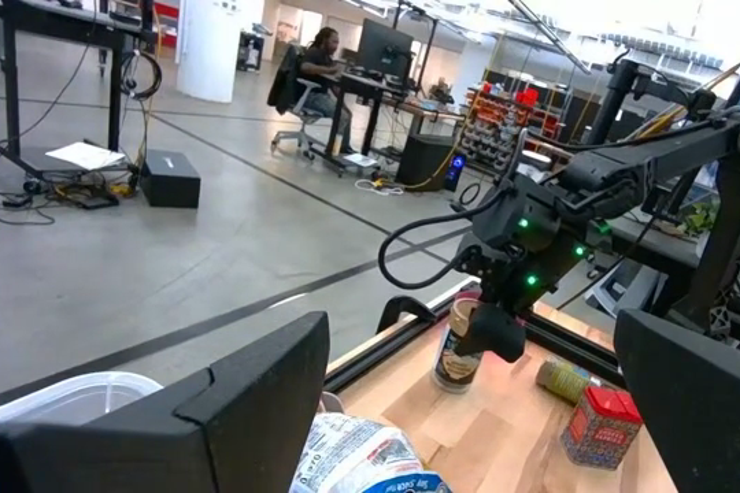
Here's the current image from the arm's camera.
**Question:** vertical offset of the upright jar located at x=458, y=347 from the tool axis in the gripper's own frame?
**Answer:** 24.1 centimeters down

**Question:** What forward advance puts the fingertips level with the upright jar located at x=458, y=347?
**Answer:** 37.5 centimeters

